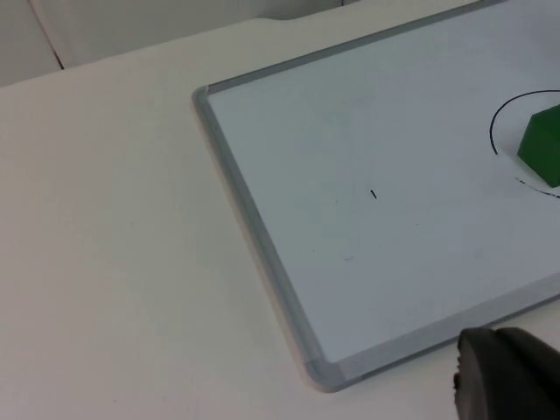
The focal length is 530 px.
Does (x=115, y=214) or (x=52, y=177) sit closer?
(x=115, y=214)

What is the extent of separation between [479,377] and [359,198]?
41.0 cm

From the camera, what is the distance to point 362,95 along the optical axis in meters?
0.601

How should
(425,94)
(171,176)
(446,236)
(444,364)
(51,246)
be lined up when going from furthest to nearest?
(425,94), (171,176), (51,246), (446,236), (444,364)

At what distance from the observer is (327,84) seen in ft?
2.036

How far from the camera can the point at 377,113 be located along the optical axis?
58.0cm

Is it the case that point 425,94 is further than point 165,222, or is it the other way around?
point 425,94

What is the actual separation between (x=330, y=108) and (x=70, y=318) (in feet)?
1.110

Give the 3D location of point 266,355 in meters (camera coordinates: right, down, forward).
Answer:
(-0.013, 0.105, 0.416)

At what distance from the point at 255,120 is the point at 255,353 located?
10.97 inches

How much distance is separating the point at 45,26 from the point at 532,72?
1.886 ft

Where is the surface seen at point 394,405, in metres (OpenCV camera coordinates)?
(0.078, 0.131, 0.381)

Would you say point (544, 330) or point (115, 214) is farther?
point (115, 214)

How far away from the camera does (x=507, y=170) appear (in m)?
0.508

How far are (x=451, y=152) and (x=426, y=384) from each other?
0.240 metres

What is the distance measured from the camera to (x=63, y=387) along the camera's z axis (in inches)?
16.39

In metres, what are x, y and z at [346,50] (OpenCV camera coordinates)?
(0.077, -0.207, 0.660)

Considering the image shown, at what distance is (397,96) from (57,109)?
0.400 metres

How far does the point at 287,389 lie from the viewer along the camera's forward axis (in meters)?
0.396

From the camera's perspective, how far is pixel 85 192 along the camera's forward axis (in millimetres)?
552

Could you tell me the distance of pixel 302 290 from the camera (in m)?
0.447

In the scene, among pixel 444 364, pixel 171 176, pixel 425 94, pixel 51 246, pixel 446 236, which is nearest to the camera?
pixel 444 364

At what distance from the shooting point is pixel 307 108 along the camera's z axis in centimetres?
59.8
